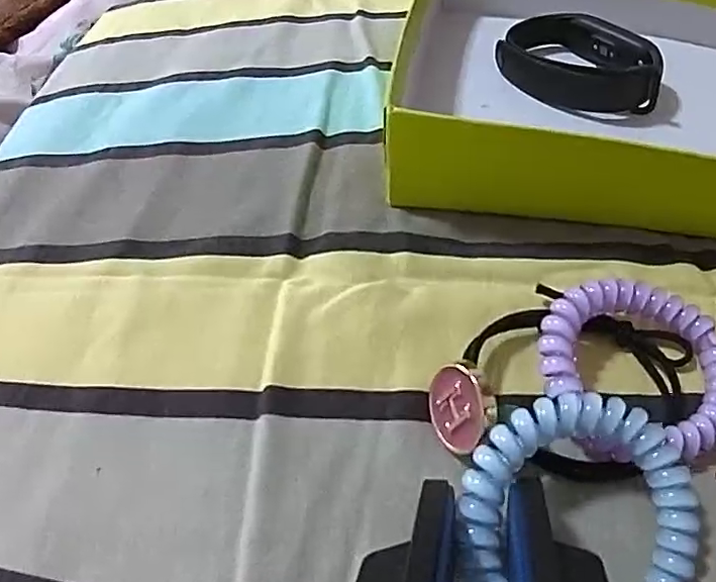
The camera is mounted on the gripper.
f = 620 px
From where the picture was taken, point (289, 395) is about 0.148 metres away.
Of point (439, 234) and point (644, 406), the shallower in depth is point (644, 406).
From the viewpoint of this photo, point (618, 540) is 0.117 metres away.
From the lens, point (636, 75) is about 0.198 metres away.
